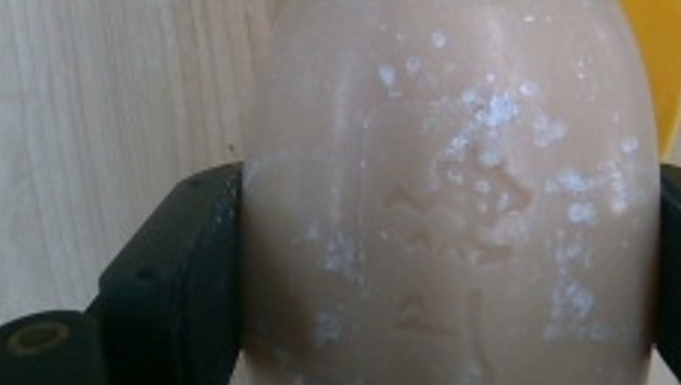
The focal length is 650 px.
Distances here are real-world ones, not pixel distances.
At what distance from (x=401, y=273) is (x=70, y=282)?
143 millimetres

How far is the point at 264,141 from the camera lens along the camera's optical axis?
0.271 ft

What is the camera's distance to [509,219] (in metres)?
0.072

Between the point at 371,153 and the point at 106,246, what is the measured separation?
13.5 cm

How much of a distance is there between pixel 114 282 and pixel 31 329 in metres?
0.011

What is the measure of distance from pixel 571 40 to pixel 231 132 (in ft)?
0.406

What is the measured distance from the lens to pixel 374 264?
0.074 meters

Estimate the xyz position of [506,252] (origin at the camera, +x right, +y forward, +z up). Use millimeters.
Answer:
(19, 72, -7)

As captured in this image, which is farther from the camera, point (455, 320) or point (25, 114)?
point (25, 114)

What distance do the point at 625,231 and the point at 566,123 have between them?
1.6 centimetres

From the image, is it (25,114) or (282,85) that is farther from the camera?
(25,114)

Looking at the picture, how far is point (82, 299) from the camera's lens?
0.189 m

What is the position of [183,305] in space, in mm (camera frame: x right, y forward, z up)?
(-17, 71, -12)

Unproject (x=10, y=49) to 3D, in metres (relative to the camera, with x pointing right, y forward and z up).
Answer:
(-0.092, 0.187, 0.040)

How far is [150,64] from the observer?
186mm

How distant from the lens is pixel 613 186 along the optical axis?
76 mm

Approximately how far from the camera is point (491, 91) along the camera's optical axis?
73 mm

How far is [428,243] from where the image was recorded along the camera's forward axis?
0.073 m

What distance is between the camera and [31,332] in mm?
69

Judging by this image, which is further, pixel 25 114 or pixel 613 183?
pixel 25 114
